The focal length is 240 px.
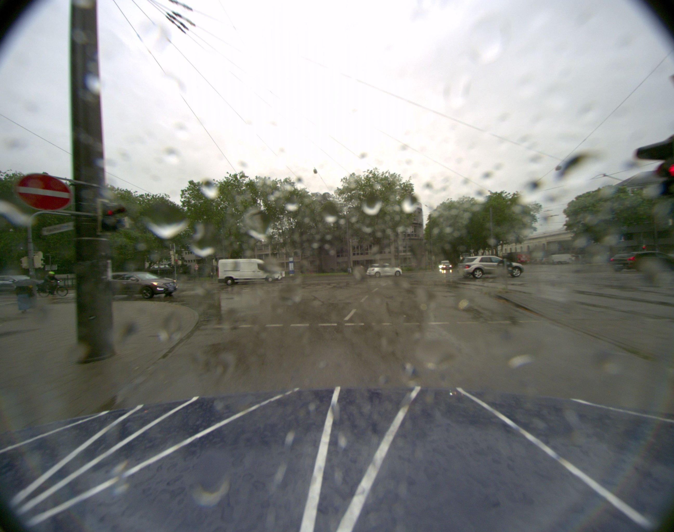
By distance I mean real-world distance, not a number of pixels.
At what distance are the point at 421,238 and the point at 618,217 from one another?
3369 centimetres

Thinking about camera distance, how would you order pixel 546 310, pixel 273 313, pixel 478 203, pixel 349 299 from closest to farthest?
pixel 546 310, pixel 273 313, pixel 349 299, pixel 478 203

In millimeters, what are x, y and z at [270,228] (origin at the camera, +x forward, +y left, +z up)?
(45784, 13223, 7691)

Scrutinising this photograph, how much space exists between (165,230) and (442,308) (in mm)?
76867

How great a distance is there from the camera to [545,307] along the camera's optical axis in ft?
23.6

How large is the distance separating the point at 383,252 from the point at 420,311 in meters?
53.9

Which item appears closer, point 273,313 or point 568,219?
point 273,313

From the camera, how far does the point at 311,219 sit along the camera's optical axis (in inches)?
1940

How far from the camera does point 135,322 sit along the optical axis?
26.7ft

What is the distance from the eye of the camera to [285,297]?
13094 mm

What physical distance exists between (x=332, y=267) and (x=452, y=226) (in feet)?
126

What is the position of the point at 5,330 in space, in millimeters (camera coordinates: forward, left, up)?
(7981, 11236, -2097)

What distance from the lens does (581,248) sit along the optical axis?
5911 cm

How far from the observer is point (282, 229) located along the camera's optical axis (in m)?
58.8

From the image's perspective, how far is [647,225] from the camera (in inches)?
1740

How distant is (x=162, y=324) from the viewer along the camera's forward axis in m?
7.72

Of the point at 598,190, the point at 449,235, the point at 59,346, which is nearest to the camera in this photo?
the point at 59,346

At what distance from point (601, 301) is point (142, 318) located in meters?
16.1

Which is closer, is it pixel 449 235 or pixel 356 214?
pixel 356 214

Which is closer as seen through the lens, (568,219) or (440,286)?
(440,286)

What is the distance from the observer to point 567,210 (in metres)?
43.1

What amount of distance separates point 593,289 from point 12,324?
77.2 ft

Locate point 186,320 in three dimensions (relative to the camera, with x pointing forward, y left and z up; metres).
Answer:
(8.01, 5.14, -1.75)
